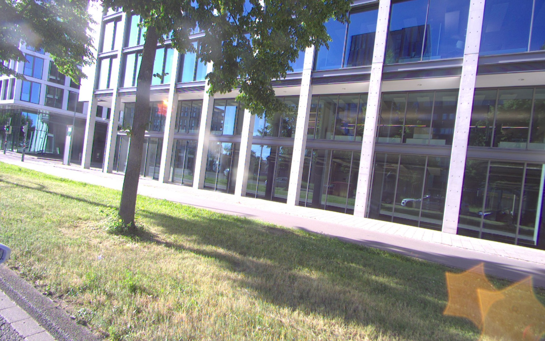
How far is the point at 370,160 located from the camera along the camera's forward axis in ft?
44.2

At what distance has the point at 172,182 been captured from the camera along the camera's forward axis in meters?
23.7

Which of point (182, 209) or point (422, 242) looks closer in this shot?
point (422, 242)

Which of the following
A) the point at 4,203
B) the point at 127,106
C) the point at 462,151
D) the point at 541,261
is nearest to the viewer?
the point at 4,203

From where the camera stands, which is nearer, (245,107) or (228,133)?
(245,107)

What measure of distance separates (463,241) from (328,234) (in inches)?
233

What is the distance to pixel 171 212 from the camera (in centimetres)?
851

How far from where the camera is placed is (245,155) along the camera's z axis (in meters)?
17.4

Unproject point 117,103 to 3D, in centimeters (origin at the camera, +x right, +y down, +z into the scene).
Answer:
(-1415, -653, 2542)

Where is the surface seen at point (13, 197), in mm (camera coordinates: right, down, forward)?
(-6873, 502, 7386)

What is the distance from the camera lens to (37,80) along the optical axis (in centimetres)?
3947

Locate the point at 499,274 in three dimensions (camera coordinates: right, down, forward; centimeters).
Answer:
(515, 210, 639)

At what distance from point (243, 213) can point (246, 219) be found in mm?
1888

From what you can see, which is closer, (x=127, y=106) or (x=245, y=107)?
(x=245, y=107)

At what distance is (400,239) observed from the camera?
9243 mm

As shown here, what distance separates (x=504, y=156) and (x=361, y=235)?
8.36m

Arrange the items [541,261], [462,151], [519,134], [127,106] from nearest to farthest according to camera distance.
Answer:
[541,261] → [462,151] → [519,134] → [127,106]

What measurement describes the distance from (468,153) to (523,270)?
7.34m

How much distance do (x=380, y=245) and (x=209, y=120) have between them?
14.9 metres

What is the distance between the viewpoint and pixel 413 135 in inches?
907

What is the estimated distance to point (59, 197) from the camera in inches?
323

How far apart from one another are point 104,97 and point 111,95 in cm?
120

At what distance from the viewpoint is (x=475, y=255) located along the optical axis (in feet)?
26.4
